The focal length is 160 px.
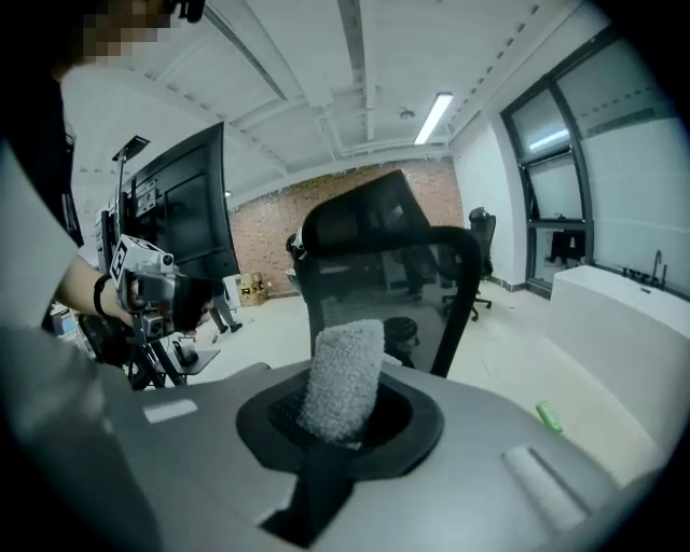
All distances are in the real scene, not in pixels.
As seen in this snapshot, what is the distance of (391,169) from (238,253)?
4067mm

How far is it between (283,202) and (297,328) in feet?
8.915

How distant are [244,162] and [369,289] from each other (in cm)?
347.4

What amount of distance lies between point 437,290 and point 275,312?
313.0cm

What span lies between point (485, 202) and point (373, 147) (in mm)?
2220

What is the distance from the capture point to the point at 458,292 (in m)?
0.273

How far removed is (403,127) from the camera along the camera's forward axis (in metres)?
2.157

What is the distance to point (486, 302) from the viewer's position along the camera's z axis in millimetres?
1649

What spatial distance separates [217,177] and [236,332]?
8.349 ft

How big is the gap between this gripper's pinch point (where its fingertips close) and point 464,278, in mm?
281

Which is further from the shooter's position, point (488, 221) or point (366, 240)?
point (488, 221)

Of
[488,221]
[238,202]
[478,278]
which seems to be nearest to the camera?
[478,278]

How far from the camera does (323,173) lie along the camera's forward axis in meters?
3.056

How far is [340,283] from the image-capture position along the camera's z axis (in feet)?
1.566

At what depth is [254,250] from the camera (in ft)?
11.850

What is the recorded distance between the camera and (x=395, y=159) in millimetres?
2804

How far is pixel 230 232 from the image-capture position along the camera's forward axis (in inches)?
21.66

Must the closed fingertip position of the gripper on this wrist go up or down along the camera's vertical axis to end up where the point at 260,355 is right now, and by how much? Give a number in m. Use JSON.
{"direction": "down", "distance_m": 0.876}

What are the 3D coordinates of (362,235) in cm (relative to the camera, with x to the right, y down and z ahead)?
(4.1, -10.3, 41.2)

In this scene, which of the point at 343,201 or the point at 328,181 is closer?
the point at 343,201

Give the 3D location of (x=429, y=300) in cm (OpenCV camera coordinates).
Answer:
(17.3, 5.2, 31.8)

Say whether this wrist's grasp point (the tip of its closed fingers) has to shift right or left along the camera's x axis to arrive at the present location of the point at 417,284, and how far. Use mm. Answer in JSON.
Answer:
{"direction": "right", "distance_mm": 160}

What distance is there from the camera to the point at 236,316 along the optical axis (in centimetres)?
297.4

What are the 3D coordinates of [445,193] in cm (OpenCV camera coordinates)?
(205.7, -170.8, 288.2)

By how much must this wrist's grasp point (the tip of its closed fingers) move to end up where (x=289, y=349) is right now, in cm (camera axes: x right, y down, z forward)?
(-65.3, 80.2, 160.8)

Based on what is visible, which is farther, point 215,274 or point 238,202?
point 238,202

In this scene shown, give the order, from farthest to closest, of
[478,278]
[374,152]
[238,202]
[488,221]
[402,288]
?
[238,202] → [374,152] → [488,221] → [402,288] → [478,278]
